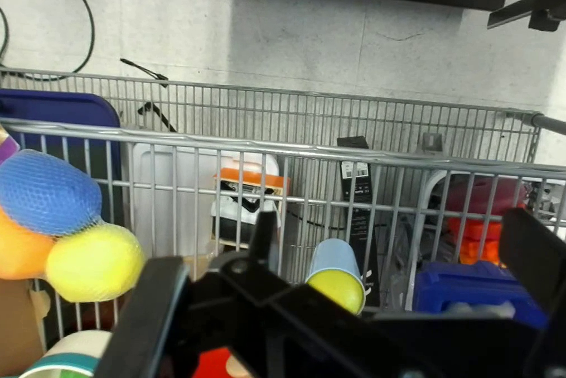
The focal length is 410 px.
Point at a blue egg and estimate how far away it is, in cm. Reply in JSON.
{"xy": [46, 193], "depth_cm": 31.9}
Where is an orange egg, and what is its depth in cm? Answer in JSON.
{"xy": [6, 250], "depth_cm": 33.4}
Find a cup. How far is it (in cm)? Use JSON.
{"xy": [333, 275], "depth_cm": 30.8}
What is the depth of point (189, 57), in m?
1.030
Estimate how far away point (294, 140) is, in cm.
105.8
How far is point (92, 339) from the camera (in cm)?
38.7
